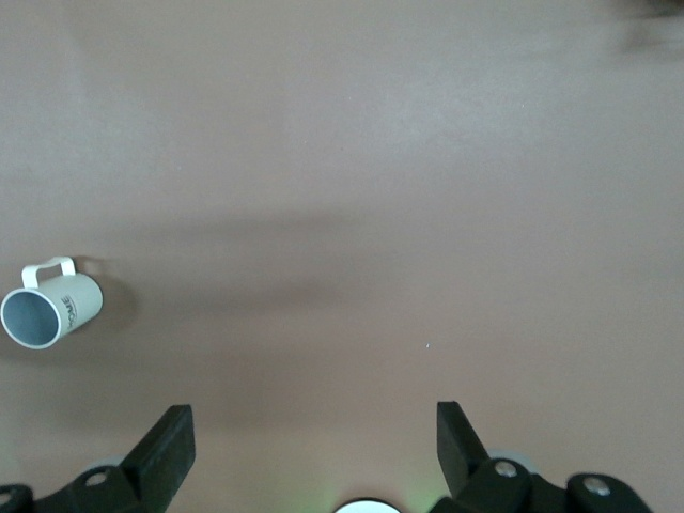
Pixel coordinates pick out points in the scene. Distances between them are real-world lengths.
- How far is pixel (82, 479) away from pixel (290, 342)?
- 0.530 m
- How much more remote from the camera is pixel (516, 431) than pixel (82, 479)?
- 0.535 m
- Does pixel (218, 346) lie beyond 1.5 m of the camera? Answer yes or no.
- No
- What is the depth value of pixel (148, 472)?
- 0.115 m
